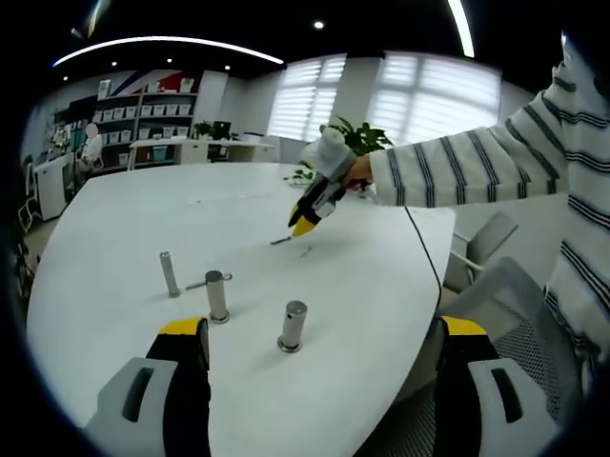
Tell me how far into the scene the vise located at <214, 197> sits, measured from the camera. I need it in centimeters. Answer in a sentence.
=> I can't tell, because I don't see any vise.
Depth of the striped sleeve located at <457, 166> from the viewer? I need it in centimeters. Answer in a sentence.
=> The striped sleeve located at <457, 166> is at a depth of 22.8 centimeters.
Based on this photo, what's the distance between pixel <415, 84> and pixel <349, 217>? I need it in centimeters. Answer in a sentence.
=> Pixel <349, 217> lies at a distance from pixel <415, 84> of about 249.4 centimeters.
